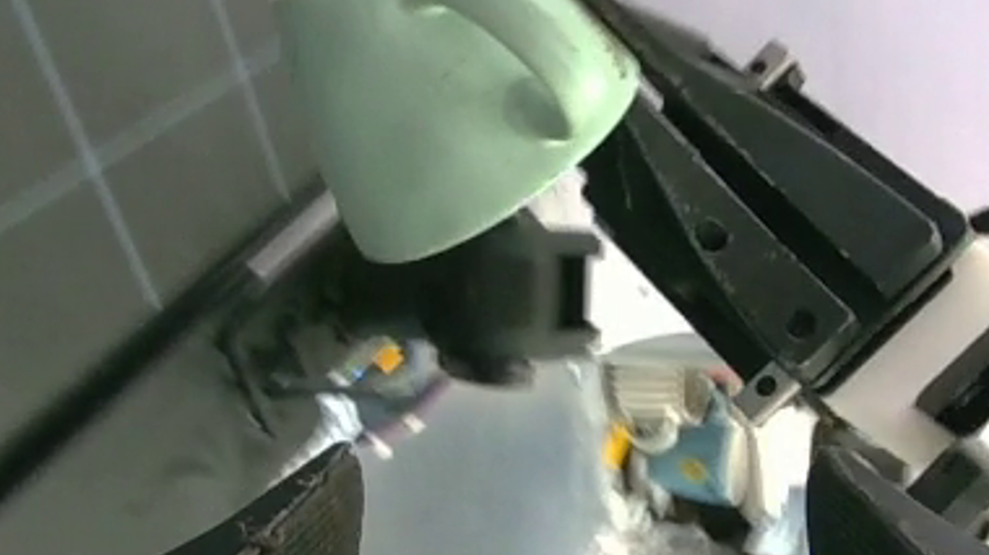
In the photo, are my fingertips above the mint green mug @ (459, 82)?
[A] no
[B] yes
A

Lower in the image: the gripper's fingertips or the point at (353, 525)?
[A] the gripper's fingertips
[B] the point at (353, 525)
B

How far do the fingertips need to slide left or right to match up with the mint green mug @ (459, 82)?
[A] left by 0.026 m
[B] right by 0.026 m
A

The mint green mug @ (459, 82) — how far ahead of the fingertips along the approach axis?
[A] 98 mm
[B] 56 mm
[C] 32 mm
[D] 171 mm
A

